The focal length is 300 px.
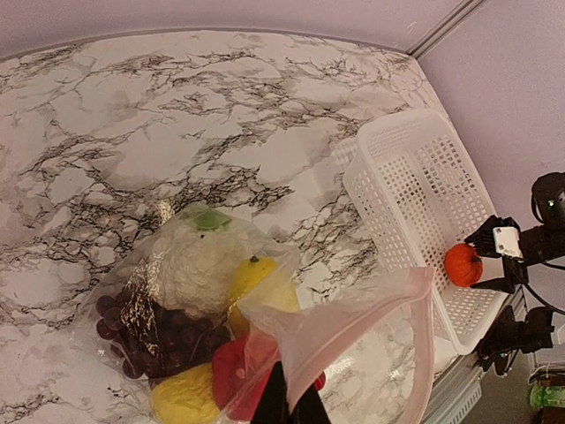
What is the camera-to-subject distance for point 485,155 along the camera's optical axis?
668 mm

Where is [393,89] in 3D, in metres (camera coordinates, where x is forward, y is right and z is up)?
(0.607, 0.239, 0.291)

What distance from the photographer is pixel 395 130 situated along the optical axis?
1.389 ft

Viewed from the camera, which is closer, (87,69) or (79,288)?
(79,288)

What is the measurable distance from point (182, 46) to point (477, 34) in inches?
28.56

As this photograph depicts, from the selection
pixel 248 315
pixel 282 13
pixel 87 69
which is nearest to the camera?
pixel 248 315

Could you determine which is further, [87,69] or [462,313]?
[462,313]

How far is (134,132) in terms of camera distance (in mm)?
336

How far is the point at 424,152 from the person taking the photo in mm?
526

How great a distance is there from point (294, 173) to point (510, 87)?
0.624m

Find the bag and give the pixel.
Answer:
[353, 322]

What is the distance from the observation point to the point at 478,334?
13.86 inches

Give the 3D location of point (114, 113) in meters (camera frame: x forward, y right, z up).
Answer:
(0.330, -0.228, 0.137)

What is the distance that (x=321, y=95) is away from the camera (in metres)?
0.496

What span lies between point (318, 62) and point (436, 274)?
0.455 metres

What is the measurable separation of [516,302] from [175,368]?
2.681 ft

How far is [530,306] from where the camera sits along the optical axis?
624 mm

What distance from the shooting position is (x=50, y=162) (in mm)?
278
